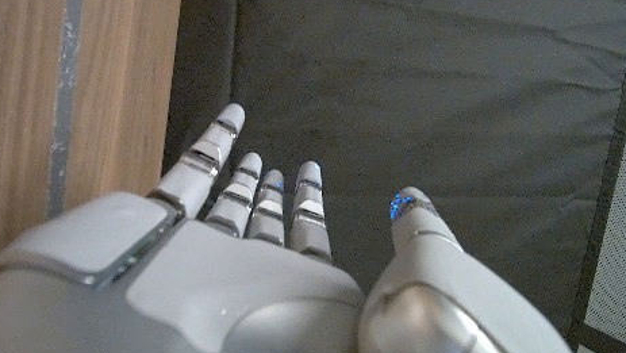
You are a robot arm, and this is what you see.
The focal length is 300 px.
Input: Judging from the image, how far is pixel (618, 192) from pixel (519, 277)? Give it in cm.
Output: 26.8
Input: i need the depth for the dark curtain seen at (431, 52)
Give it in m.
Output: 0.519
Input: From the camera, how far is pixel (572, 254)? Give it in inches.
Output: 25.5
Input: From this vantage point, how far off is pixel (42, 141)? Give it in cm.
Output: 16.2
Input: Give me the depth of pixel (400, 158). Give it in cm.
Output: 53.1
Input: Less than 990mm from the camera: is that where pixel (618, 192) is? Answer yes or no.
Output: yes
